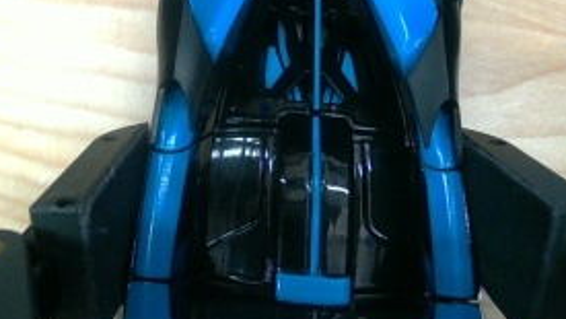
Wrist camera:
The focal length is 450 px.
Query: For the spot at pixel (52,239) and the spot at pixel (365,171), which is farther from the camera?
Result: spot at pixel (365,171)
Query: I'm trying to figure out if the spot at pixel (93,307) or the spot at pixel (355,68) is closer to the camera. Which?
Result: spot at pixel (93,307)
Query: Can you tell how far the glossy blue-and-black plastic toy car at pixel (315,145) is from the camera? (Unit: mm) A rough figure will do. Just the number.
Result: 83
